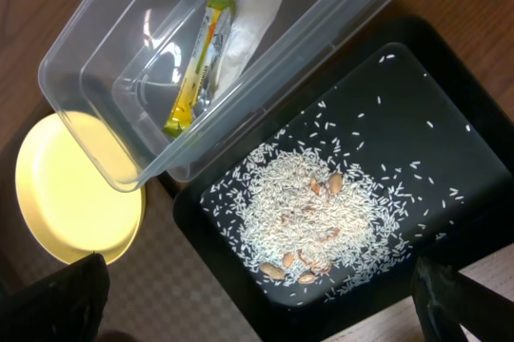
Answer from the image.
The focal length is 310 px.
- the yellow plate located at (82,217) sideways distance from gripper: Left 217 millimetres
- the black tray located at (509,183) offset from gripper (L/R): Right 205 millimetres
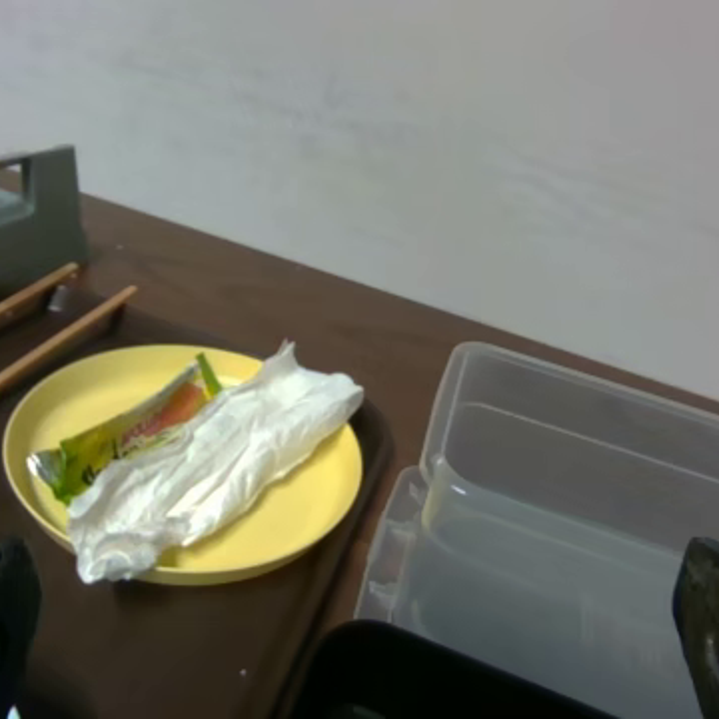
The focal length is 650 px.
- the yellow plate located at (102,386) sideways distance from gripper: Left 149 millimetres
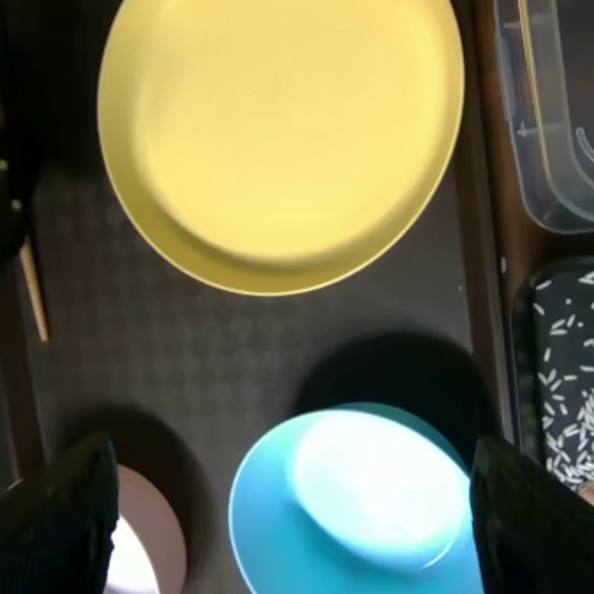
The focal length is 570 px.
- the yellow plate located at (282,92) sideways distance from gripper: Left 4 millimetres
